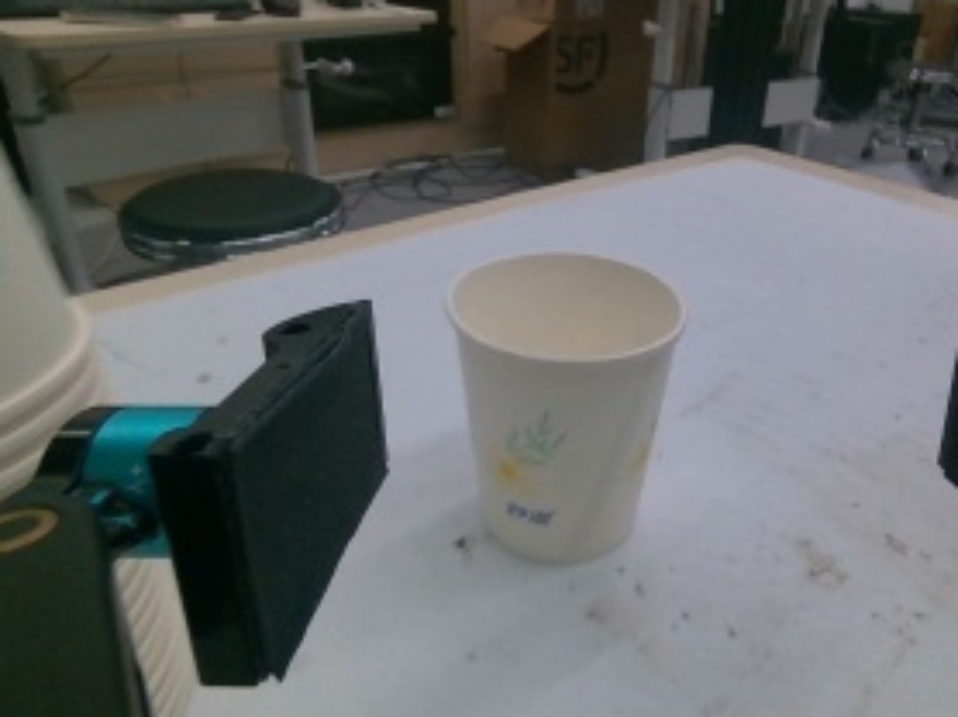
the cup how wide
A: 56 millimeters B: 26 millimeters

A

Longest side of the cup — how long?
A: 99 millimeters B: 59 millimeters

A

